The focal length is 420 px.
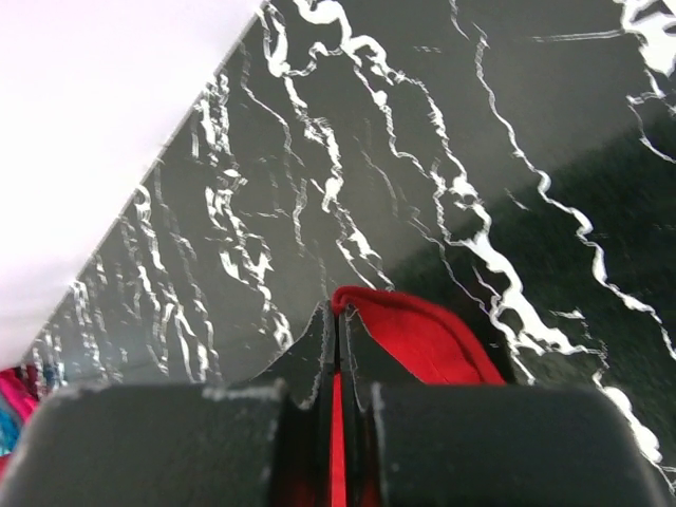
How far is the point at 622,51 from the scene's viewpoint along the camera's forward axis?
0.501 ft

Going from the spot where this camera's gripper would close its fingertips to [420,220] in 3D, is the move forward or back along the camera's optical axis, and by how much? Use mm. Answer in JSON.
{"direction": "forward", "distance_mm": 61}

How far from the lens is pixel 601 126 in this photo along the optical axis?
15.8 centimetres

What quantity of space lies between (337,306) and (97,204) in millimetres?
373

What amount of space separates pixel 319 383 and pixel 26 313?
2.162ft

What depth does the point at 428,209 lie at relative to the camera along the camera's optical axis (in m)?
0.207

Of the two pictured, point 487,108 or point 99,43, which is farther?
point 99,43

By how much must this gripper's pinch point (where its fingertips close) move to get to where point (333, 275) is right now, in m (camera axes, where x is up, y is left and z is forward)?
(0.009, 0.004, 0.100)

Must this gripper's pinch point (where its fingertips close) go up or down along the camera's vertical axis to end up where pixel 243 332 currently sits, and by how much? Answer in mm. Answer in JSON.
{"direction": "down", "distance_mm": 36}

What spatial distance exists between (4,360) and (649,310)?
89.8 centimetres

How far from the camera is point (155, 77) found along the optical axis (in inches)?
11.92

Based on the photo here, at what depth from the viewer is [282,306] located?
0.919 ft

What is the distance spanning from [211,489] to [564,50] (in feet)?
0.641

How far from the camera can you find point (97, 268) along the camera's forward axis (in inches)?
19.07

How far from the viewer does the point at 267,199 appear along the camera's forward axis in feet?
0.934

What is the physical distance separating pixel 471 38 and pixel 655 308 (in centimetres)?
13.7

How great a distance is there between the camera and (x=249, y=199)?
297mm

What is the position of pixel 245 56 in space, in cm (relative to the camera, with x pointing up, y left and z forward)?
(14.4, 6.9, 29.3)

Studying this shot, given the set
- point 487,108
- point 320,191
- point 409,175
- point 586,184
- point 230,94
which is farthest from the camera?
point 230,94

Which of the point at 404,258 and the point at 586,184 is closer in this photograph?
the point at 586,184

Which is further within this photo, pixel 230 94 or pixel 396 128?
pixel 230 94

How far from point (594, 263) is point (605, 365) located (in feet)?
0.133

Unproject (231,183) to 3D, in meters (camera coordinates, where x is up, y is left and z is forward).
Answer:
(0.056, 0.083, 0.310)

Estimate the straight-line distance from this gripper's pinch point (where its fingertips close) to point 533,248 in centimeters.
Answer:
9.1

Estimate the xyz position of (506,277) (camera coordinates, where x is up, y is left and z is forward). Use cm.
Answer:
(-0.9, -7.3, 18.4)

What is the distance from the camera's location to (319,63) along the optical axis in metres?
0.249

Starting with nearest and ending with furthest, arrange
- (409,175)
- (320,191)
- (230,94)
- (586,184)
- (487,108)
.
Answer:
(586,184), (487,108), (409,175), (320,191), (230,94)
